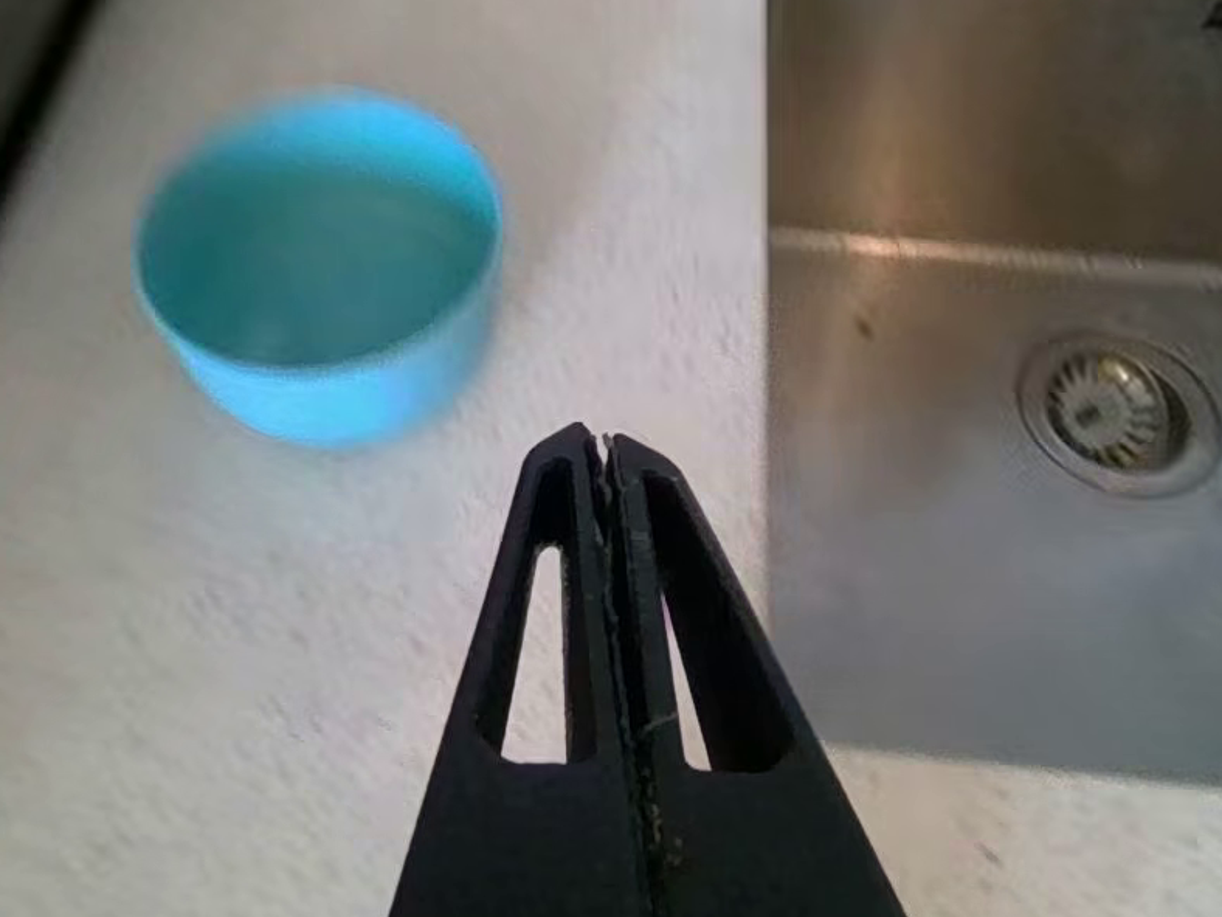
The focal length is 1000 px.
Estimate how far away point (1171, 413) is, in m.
0.473
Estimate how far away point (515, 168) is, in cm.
36.6
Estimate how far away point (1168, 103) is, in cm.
44.1
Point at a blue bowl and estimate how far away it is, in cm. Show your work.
Pixel: (320, 227)
Endpoints: (293, 441), (335, 93)
Size in the image = √((335 - 293)² + (441 - 93)²) = 351 px
Physical size ≈ 11.4 cm
Distance from the camera = focal length · physical size / size in the image = 1000 · 11.4 / 351 = 32.5 cm
